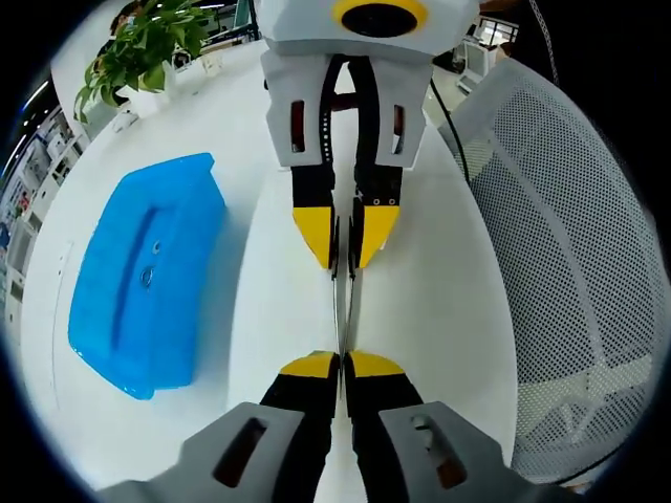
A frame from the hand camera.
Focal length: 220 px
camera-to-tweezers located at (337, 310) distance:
14 cm.
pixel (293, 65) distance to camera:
7 cm.
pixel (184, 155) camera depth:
21 cm.
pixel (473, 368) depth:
12 cm.
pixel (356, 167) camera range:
11 cm.
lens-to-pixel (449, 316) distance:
14 cm.
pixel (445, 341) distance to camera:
13 cm.
